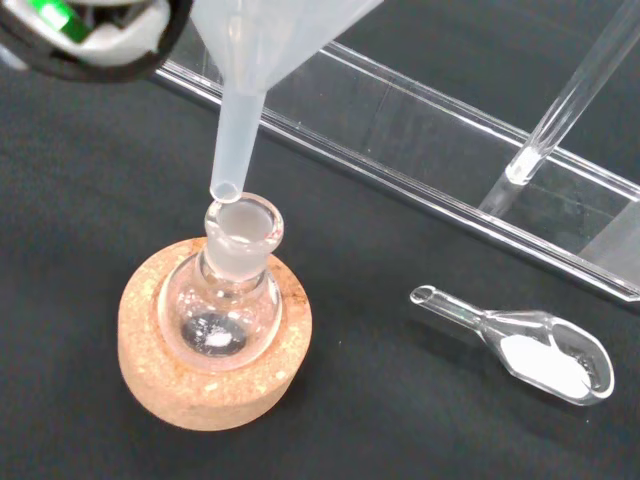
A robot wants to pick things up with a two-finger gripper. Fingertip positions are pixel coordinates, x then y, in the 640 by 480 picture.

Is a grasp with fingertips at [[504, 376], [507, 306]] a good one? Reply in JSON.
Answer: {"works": true}

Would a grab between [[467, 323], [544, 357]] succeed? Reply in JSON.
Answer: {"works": false, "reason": "too_narrow"}

